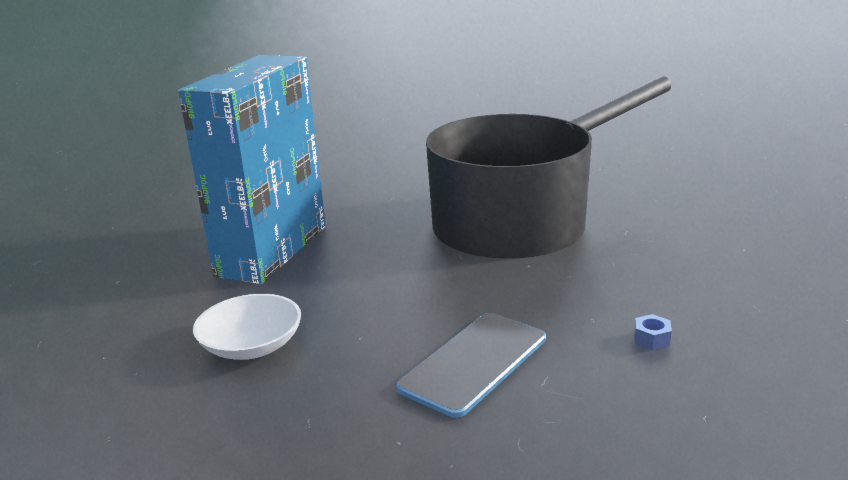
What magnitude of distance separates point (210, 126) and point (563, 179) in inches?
15.36

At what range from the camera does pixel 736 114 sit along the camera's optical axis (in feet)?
4.447

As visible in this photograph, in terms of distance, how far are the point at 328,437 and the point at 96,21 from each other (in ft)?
7.689

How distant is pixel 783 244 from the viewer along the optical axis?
908 millimetres

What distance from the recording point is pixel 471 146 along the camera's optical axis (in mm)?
1042

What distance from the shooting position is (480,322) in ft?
2.532

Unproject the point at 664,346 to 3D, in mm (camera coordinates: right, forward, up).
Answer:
(226, 731, -100)

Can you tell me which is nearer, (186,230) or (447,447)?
(447,447)

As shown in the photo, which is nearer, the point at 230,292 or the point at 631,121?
the point at 230,292

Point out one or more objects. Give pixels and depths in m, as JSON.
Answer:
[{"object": "nut", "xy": [652, 332], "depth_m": 0.725}, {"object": "box", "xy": [255, 164], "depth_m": 0.841}]

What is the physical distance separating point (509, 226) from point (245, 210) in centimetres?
29.6

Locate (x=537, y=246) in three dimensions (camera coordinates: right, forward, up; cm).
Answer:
(13.2, 90.6, -0.8)

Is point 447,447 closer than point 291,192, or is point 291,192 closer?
point 447,447

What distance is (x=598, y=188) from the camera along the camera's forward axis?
3.564 feet

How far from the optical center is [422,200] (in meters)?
1.078

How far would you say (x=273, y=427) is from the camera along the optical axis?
65.4cm

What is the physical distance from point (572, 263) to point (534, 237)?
0.052 m

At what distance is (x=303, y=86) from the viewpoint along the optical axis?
36.17 inches
